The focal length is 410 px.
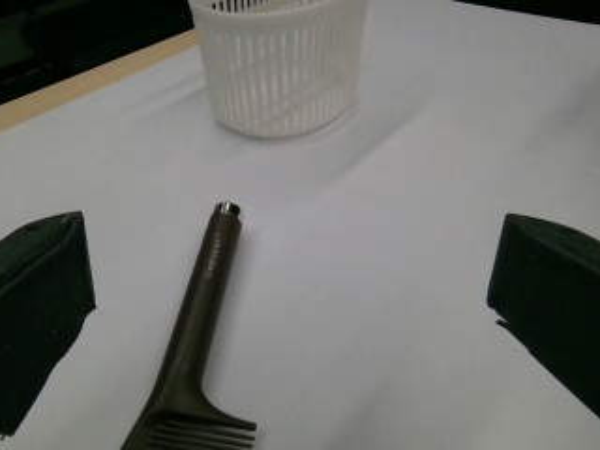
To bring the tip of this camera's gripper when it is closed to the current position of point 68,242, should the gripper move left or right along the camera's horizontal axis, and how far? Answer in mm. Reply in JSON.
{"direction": "left", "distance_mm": 47}

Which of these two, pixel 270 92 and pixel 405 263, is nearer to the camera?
pixel 405 263

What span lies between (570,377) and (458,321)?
0.424 feet

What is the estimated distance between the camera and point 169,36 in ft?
3.691

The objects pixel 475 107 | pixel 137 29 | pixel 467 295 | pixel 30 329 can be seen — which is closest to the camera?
pixel 30 329

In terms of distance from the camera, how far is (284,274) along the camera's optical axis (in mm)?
219

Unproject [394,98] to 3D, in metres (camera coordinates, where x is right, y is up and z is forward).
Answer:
(0.081, 0.109, 0.359)

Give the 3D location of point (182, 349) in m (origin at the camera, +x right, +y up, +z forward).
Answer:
(-0.051, -0.054, 0.171)

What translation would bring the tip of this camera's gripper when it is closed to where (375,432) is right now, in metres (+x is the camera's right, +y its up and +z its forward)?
(0.030, -0.080, 0.052)

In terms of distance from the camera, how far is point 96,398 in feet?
0.552

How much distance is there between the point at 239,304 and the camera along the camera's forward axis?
0.205 meters

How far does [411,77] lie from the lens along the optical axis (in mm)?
385

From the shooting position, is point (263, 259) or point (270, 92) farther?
point (270, 92)

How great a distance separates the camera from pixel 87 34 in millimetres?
1056

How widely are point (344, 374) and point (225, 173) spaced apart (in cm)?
16.0

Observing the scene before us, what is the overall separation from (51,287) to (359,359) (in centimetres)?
14.3

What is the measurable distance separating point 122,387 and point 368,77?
331 millimetres

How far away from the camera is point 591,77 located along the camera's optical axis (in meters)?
0.382

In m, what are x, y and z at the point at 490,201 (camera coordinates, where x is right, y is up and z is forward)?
(0.117, 0.015, 0.264)

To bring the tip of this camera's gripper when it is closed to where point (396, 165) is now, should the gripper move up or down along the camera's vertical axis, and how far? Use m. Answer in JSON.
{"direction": "up", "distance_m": 0.043}

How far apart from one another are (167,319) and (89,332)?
39mm

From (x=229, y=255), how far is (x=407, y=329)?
94 mm

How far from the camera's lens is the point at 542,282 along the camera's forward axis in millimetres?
82

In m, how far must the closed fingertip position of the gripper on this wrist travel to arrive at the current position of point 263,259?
0.118

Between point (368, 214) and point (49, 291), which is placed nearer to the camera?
point (49, 291)

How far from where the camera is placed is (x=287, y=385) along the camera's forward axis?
176 mm

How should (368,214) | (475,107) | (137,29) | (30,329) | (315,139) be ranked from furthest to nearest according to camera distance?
(137,29)
(475,107)
(315,139)
(368,214)
(30,329)
